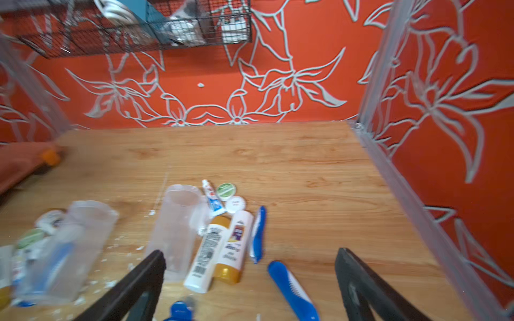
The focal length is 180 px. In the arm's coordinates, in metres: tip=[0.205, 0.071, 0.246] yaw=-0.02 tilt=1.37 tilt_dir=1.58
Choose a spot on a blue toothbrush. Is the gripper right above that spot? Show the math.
Blue toothbrush: at (293, 292)
Spot straight below the gripper: below the image
Error right in the image: about 0.042 m
Error up in the image: about 0.053 m
Image right, in the arm's axes = (cos(yaw), sin(yaw)) = (cos(-0.02), sin(-0.02)) = (1.000, -0.020)
Image up, in the arm's axes = (-sin(yaw), cos(yaw)) = (0.020, 1.000)
Move = error right * image right + error up * image up = 0.042 * (1.000, -0.020) + 0.053 * (0.020, 1.000) = (0.043, 0.052) m
New position = tip + move = (0.205, 0.071) + (0.043, 0.052) = (0.248, 0.123) m
Distance to move = sqrt(0.043^2 + 0.052^2) = 0.067 m
Lined up (within 0.02 m)? 0.067 >= 0.02, so no
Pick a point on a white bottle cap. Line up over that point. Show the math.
White bottle cap: at (236, 203)
Spot straight below the gripper: below the image
Error right in the image: about -0.057 m
Error up in the image: about 0.213 m
Image right, in the arm's axes = (cos(yaw), sin(yaw)) = (cos(-0.02), sin(-0.02)) = (1.000, -0.020)
Image up, in the arm's axes = (-sin(yaw), cos(yaw)) = (0.020, 1.000)
Move = error right * image right + error up * image up = -0.057 * (1.000, -0.020) + 0.213 * (0.020, 1.000) = (-0.053, 0.214) m
New position = tip + move = (0.205, 0.071) + (-0.053, 0.214) = (0.152, 0.285) m
Distance to move = sqrt((-0.053)^2 + 0.214^2) = 0.220 m
Lined up to begin with (within 0.02 m)? 0.220 >= 0.02, so no
